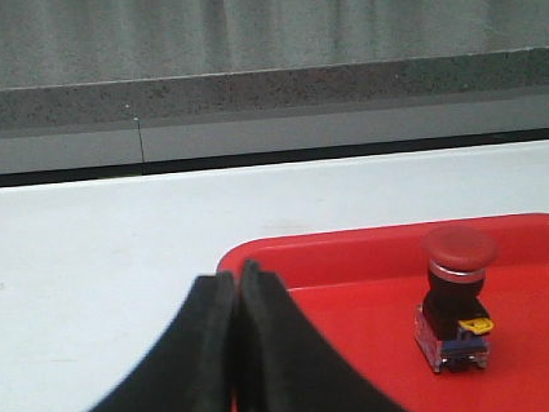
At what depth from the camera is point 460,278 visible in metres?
0.349

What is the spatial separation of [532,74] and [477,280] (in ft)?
1.153

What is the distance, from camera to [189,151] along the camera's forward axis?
0.618 metres

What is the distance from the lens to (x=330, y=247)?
44.7 cm

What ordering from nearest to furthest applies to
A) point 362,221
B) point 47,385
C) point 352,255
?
1. point 47,385
2. point 352,255
3. point 362,221

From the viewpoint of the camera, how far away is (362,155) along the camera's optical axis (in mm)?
648

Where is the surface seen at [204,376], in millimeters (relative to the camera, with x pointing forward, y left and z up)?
(78, 8, -20)

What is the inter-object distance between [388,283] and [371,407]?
1.279 ft

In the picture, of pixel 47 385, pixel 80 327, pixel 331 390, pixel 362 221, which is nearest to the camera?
pixel 331 390

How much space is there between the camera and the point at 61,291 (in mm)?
453

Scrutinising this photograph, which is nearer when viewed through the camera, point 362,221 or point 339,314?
point 339,314

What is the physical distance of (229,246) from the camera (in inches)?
19.89

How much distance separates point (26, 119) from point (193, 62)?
16.7 cm

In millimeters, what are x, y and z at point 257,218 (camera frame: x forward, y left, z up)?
(540, 14, -11)

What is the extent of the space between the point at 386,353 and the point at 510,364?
6.9cm

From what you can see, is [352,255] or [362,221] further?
[362,221]

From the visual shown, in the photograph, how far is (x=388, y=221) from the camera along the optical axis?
53.5cm

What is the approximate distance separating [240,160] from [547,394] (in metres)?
0.356

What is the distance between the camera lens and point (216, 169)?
62.5 cm

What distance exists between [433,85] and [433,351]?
0.320 meters

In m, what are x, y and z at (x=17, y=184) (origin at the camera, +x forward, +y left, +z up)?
(0.607, 0.250, 0.021)

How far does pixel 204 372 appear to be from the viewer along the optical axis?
78 mm

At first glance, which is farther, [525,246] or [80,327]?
[525,246]
